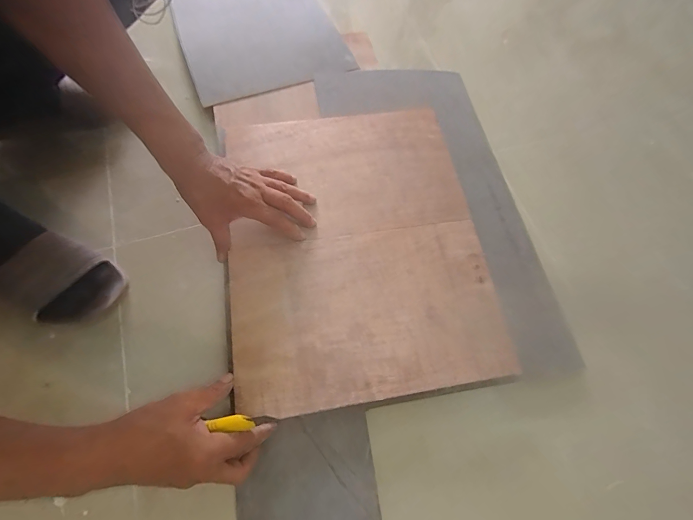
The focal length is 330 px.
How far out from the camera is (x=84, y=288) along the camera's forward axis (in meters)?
0.404

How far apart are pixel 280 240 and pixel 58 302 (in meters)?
0.274

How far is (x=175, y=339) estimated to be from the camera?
41.6 centimetres

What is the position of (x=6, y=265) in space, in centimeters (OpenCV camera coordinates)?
(-41.1, 0.6, 39.4)

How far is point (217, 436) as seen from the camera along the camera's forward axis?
0.311 meters

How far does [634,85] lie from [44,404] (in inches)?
44.18

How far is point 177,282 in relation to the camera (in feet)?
1.446

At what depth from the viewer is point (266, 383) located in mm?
367

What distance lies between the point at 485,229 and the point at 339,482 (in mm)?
383

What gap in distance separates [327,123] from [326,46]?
0.652ft

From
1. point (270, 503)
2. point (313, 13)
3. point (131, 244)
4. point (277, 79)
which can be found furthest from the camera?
point (313, 13)

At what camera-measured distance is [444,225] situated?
1.468ft

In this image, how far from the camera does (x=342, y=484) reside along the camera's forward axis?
0.354 m

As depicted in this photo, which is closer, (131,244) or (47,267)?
(47,267)

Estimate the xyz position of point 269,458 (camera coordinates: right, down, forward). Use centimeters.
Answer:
(-8.5, 21.9, 36.1)

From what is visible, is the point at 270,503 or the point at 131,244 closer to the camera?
the point at 270,503

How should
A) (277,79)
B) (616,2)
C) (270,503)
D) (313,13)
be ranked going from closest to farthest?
(270,503) → (277,79) → (313,13) → (616,2)

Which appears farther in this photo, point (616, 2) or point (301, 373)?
point (616, 2)

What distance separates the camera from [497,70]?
660mm

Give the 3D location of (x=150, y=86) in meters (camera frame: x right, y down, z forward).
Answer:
(-0.199, -0.176, 0.332)

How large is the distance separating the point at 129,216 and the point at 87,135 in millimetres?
156

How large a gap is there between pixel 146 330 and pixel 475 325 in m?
0.414

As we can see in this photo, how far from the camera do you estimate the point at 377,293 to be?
41.1 centimetres
